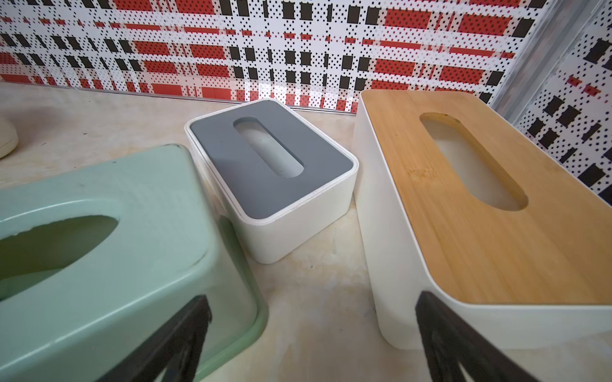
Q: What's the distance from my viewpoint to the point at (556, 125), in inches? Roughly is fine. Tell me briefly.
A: The distance from the camera to the point at (556, 125) is 12in.
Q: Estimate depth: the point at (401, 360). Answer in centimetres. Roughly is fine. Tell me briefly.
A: The point at (401, 360) sits 15cm from the camera.
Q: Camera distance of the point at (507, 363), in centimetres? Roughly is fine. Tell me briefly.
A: The point at (507, 363) appears at a camera distance of 6cm.
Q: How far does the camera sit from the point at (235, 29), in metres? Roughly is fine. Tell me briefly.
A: In this image, the depth of the point at (235, 29) is roughly 0.39m.
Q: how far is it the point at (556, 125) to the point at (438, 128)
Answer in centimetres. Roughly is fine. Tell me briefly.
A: The estimated distance from the point at (438, 128) to the point at (556, 125) is 25cm.
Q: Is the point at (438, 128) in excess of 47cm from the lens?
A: no
